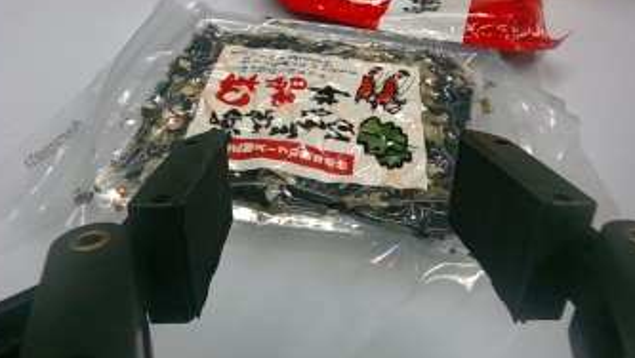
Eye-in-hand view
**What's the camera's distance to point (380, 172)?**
7.5 inches

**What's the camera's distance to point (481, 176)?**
3.8 inches

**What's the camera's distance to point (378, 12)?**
11.7 inches

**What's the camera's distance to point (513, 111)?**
9.1 inches

